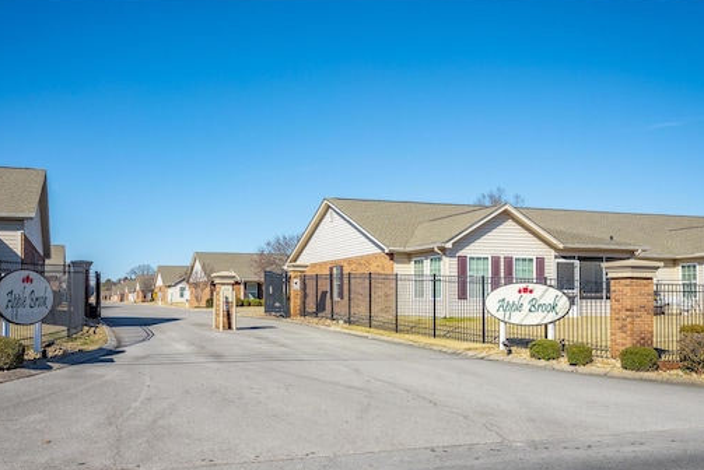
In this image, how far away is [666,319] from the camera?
31.5m

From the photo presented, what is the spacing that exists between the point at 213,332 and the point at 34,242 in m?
12.9

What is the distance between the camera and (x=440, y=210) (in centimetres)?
3916

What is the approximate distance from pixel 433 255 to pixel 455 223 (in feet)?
6.33

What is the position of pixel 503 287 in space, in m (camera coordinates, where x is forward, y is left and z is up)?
(18.63, -3.72, -1.30)

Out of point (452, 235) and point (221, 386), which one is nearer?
point (221, 386)

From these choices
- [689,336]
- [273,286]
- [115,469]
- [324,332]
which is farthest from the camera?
[273,286]

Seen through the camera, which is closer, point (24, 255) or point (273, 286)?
point (24, 255)

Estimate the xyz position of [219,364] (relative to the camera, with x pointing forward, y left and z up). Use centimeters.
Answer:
(1527, 274, -267)

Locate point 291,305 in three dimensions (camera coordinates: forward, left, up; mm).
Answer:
(35596, 2878, -3379)

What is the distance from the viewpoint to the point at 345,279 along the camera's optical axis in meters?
34.6

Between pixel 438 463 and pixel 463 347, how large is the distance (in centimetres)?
1182

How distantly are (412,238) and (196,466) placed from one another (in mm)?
26060

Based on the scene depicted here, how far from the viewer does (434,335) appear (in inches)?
890

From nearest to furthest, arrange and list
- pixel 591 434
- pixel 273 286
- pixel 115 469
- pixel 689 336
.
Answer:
pixel 115 469 < pixel 591 434 < pixel 689 336 < pixel 273 286

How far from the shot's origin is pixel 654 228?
4267 cm

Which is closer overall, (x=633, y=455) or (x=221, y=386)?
(x=633, y=455)

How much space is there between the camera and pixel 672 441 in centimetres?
929

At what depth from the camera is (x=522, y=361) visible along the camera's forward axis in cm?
1726

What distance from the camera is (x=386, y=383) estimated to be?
1337 centimetres

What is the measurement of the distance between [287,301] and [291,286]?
1.29 meters

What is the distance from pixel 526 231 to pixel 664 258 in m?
9.70

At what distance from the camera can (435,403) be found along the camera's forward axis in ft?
37.7
